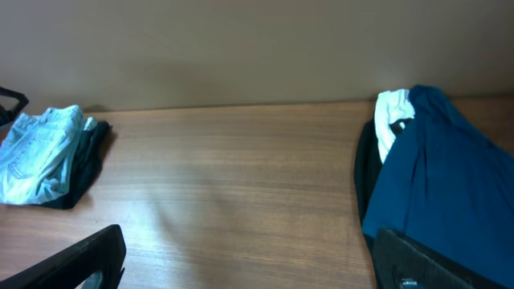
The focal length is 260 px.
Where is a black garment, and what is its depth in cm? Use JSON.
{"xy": [86, 165], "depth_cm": 66.7}
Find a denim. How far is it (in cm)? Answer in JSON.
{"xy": [38, 148], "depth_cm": 69.6}
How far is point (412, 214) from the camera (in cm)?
45.5
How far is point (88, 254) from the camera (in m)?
0.074
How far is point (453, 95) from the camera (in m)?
0.591
